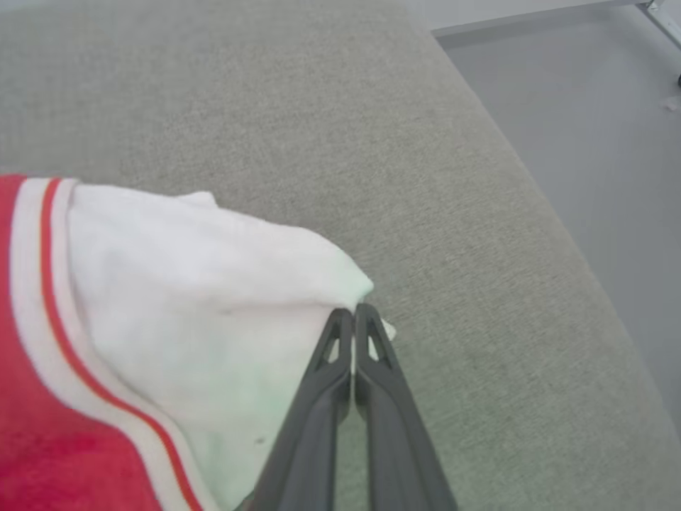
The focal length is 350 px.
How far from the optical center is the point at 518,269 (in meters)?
0.180

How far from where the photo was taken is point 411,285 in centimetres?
16.8

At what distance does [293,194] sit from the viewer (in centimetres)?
18.0

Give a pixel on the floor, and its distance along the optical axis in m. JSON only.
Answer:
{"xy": [599, 177], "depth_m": 0.655}

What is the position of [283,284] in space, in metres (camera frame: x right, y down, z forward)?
(-0.020, 0.010, 0.126)

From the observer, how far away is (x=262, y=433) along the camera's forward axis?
0.410 feet

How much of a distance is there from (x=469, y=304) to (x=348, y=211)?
75mm

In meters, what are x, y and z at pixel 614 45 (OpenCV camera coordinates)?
(0.664, -0.509, 0.811)

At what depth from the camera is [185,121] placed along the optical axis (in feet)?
0.631

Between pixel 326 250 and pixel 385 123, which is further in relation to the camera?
pixel 385 123

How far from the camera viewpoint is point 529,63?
0.770 metres

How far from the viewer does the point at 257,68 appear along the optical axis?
0.709 ft

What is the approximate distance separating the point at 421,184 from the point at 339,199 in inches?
1.87

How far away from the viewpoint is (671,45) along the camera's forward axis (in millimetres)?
825

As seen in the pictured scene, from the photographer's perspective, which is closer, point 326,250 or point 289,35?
point 326,250

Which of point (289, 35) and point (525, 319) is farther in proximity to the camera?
point (289, 35)

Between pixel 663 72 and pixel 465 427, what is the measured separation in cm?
108.2

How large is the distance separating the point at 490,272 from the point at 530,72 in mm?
794
